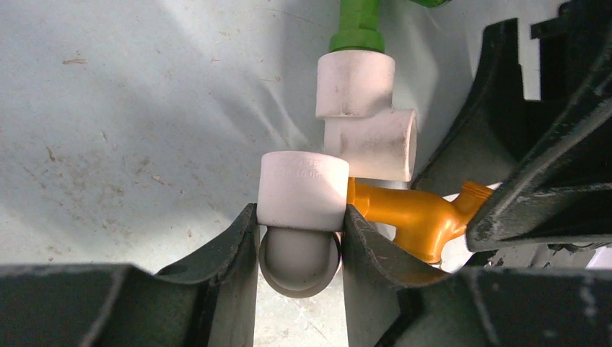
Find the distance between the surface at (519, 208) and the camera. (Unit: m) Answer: 0.13 m.
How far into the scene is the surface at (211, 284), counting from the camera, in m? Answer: 0.06 m.
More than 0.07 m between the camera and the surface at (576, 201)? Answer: Yep.
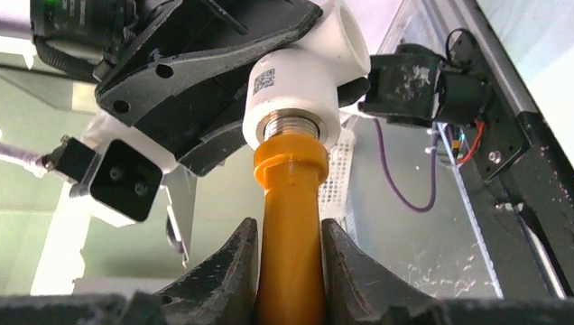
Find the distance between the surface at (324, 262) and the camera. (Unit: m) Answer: 0.12 m.
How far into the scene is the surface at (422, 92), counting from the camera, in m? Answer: 0.41 m.
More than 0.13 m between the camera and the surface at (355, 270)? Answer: Nope.
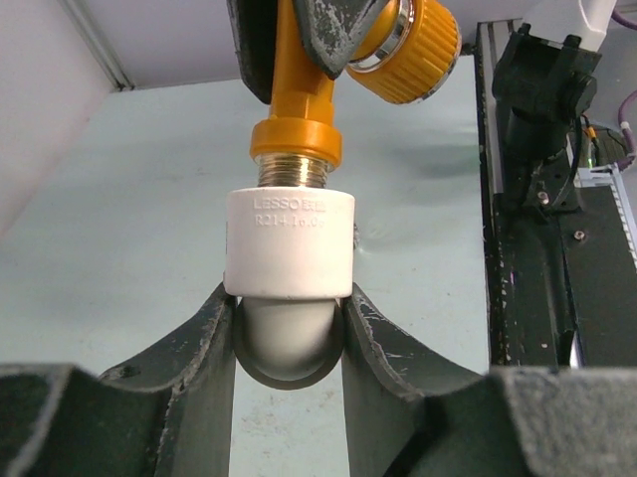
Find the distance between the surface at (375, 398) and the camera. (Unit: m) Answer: 0.08 m.
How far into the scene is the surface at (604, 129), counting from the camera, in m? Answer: 0.52 m.
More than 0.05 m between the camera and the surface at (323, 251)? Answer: Yep.
